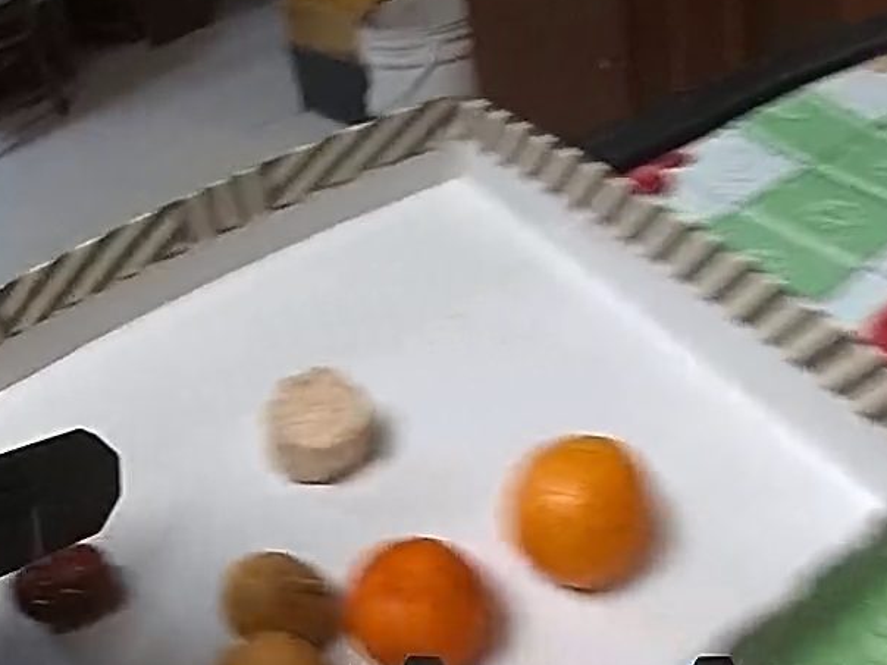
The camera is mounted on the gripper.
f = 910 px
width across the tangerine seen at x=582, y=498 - 31 millimeters
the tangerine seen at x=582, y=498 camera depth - 193 millimeters
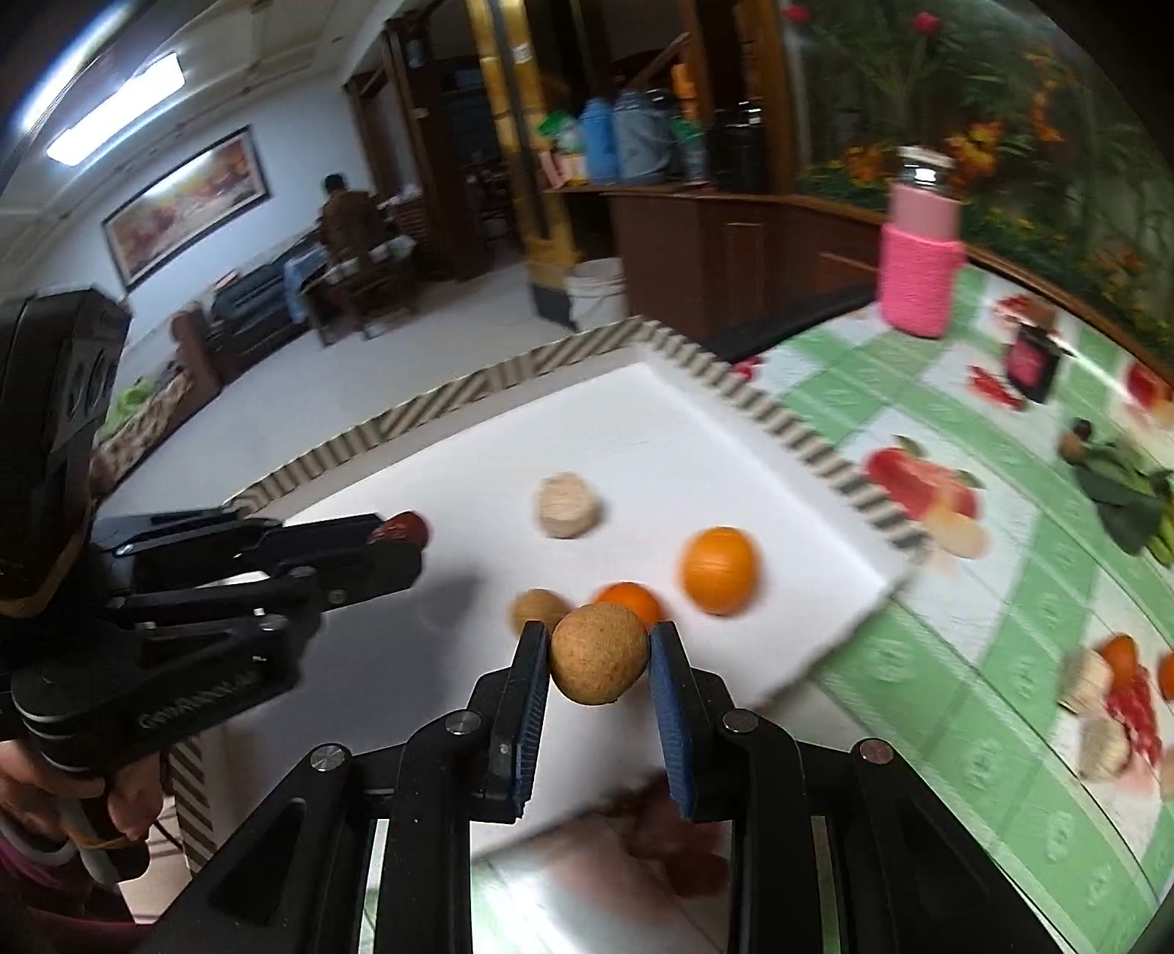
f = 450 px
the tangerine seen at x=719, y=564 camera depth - 161 millimeters
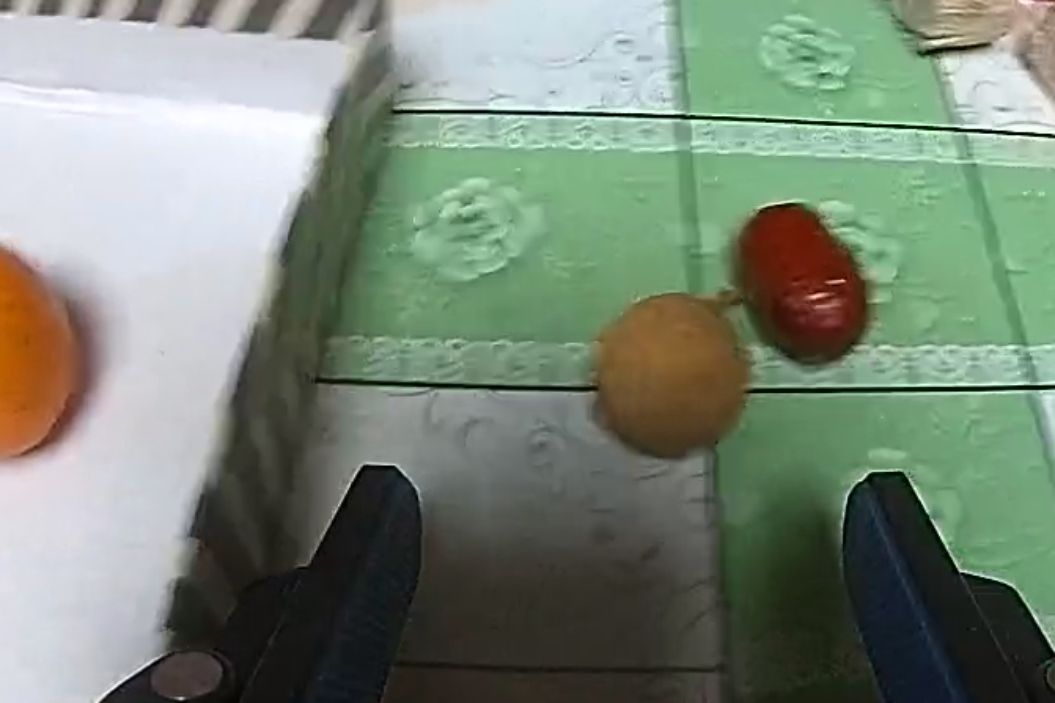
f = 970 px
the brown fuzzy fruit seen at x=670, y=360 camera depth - 134 millimeters
